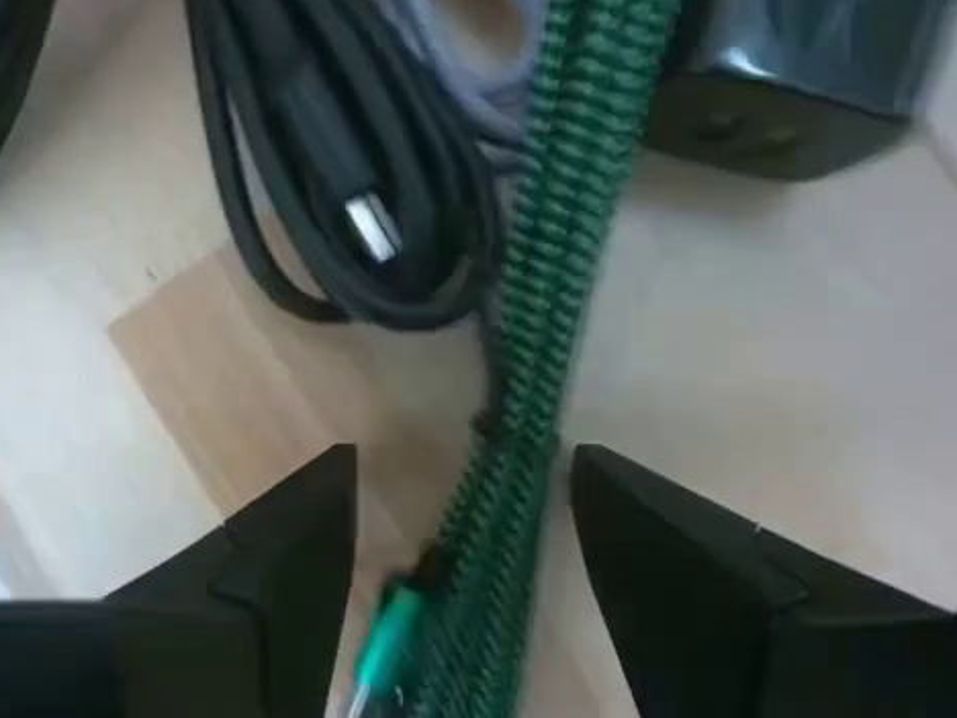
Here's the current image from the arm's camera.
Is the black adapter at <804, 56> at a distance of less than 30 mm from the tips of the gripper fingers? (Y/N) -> N
